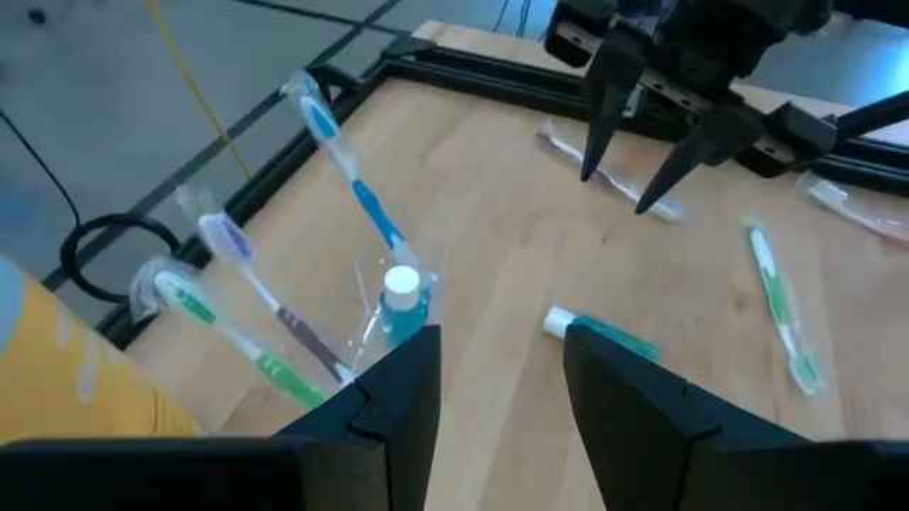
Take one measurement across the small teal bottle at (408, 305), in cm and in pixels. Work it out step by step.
True size ≈ 3.1 cm
Edges: (381, 305), (428, 305)
Apparent size = 428 − 381 = 47 px
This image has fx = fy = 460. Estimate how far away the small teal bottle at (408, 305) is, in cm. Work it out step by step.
Depth = focal length × true size ÷ apparent size = 460 × 3.1 ÷ 47 = 30.3 cm
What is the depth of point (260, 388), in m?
0.34
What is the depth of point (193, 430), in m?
0.30
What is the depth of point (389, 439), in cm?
6.1
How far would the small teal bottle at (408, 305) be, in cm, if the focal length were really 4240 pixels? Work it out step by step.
Depth = focal length × true size ÷ apparent size = 4240 × 3.1 ÷ 47 = 279.7 cm
